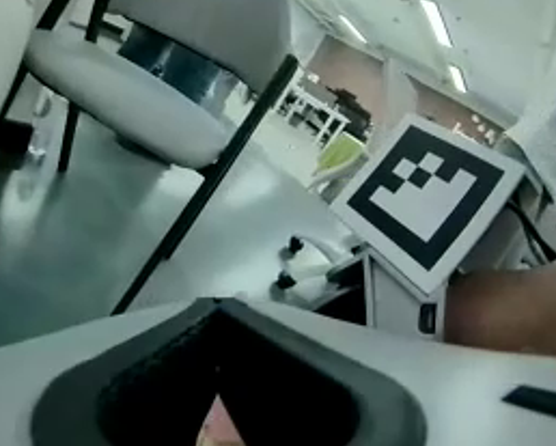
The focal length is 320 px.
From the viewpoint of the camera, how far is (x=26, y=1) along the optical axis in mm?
268

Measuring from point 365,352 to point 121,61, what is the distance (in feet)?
2.277

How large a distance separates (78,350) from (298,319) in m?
0.065

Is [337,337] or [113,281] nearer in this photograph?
[337,337]

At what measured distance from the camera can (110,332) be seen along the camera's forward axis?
8.6 cm

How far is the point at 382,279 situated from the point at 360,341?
50 millimetres

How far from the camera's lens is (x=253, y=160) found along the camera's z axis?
7.155 feet

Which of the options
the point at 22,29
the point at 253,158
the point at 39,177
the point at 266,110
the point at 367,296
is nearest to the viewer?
the point at 367,296

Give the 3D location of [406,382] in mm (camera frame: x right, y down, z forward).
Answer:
(30, 37, 75)

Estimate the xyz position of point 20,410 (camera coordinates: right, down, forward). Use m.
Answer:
(-0.047, 0.041, 0.050)

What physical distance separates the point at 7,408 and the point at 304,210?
6.405 ft

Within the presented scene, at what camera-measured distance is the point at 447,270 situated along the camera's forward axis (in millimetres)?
123

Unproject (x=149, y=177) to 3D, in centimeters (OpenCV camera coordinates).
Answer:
(-48.8, -16.1, 116.8)

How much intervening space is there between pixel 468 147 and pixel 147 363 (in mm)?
144

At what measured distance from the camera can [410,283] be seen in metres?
0.130

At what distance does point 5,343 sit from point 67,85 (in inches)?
18.22

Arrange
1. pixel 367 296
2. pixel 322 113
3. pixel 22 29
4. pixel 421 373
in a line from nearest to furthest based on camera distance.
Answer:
pixel 421 373, pixel 367 296, pixel 22 29, pixel 322 113

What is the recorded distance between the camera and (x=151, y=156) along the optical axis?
1.309 meters

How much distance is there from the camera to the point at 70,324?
570 millimetres

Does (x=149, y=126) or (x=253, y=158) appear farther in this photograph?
(x=253, y=158)

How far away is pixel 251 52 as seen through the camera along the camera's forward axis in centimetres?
67.0

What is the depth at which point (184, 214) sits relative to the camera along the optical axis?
0.544 meters
